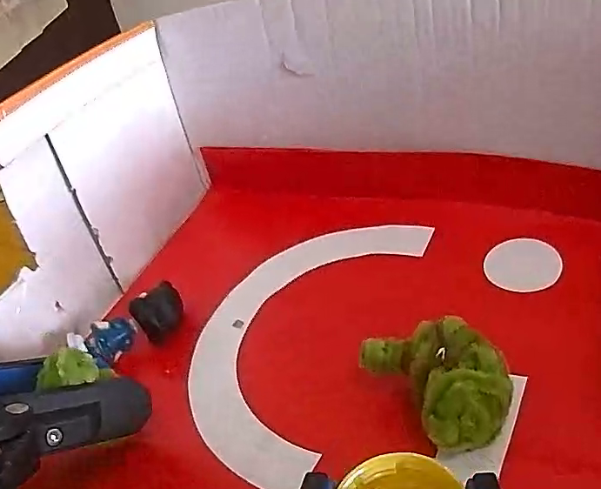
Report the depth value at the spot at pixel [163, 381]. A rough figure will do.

The camera sees the spot at pixel [163, 381] at a depth of 20 cm.

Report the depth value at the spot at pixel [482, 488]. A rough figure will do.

The camera sees the spot at pixel [482, 488] at a depth of 9 cm.

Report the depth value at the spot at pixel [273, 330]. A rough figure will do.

The camera sees the spot at pixel [273, 330] at a depth of 21 cm.

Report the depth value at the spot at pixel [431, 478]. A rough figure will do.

The camera sees the spot at pixel [431, 478] at a depth of 10 cm.

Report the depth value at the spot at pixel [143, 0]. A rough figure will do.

The camera sees the spot at pixel [143, 0] at a depth of 145 cm.

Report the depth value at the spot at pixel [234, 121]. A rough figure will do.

The camera sees the spot at pixel [234, 121] at a depth of 28 cm.

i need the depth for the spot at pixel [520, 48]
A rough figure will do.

In camera coordinates, the spot at pixel [520, 48] has a depth of 19 cm.

